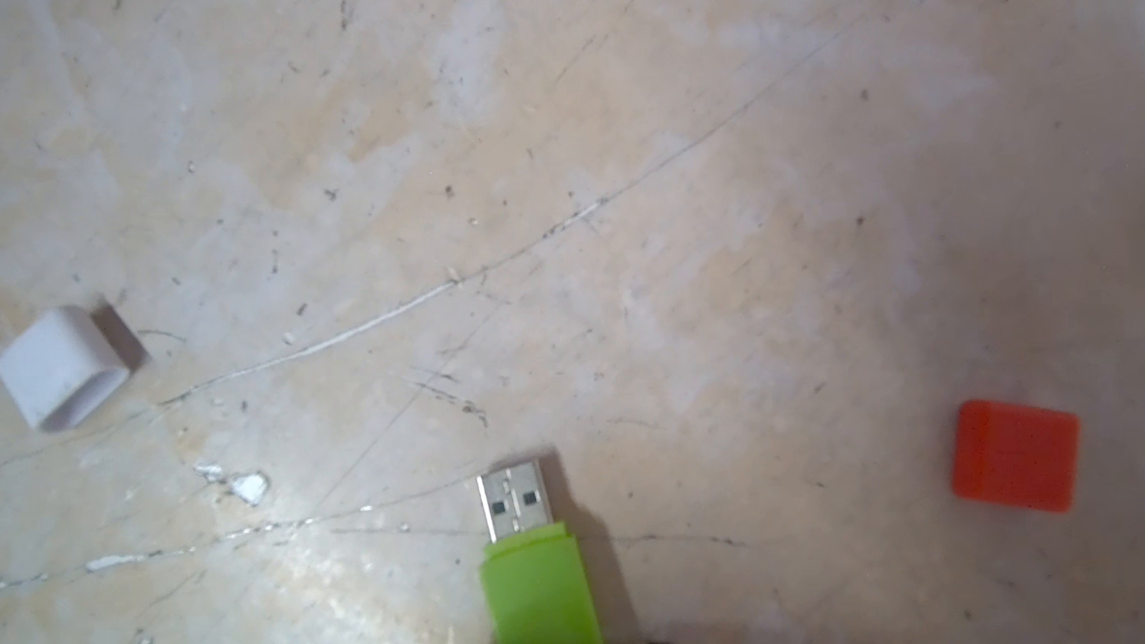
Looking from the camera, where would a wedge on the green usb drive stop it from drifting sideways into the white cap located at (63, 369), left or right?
left
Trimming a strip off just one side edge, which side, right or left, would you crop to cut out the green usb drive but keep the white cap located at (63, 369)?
right
